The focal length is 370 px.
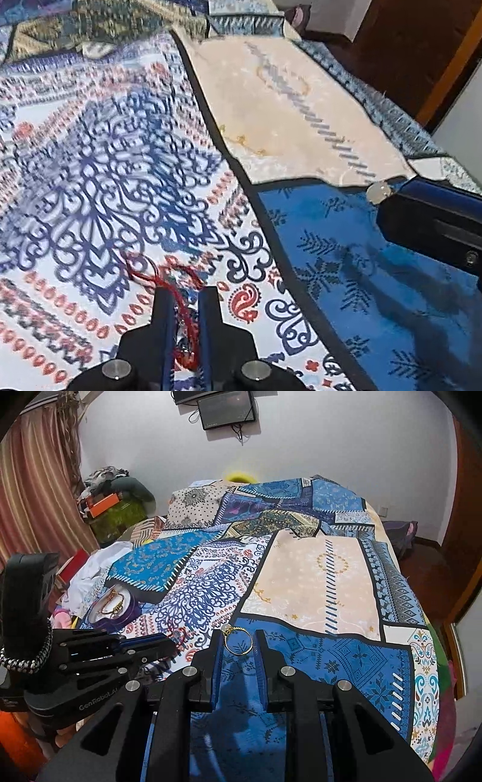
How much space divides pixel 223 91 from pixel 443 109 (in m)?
1.152

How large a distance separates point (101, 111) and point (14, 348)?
14.0cm

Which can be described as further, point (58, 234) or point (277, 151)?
point (277, 151)

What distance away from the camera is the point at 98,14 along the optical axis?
37.9cm

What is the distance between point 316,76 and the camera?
13.87 inches

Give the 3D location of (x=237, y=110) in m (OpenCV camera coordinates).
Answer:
(-0.001, -0.058, 0.246)

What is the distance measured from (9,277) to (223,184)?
11.0 cm

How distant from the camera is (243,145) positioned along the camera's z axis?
0.711ft

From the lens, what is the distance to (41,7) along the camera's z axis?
473 millimetres

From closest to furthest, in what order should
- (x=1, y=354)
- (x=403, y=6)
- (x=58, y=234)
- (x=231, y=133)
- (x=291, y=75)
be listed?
(x=1, y=354) → (x=58, y=234) → (x=231, y=133) → (x=291, y=75) → (x=403, y=6)

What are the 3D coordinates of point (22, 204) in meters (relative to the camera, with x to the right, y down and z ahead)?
(-0.106, 0.004, 0.155)

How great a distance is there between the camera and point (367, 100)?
348 millimetres

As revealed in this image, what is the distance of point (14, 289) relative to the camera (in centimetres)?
11.8

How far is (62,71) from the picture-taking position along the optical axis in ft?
0.838

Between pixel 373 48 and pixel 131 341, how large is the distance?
7.299 feet

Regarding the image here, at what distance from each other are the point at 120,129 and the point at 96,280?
85 millimetres

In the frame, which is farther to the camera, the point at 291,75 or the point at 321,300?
the point at 291,75

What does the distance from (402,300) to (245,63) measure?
25.5cm

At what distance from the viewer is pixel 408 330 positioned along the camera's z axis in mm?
137

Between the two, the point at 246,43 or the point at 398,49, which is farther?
the point at 398,49

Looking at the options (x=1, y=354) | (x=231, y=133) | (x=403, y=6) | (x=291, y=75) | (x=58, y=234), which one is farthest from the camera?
(x=403, y=6)

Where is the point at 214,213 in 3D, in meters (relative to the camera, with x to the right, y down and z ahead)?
(-0.012, 0.008, 0.172)

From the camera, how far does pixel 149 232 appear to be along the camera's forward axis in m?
0.151
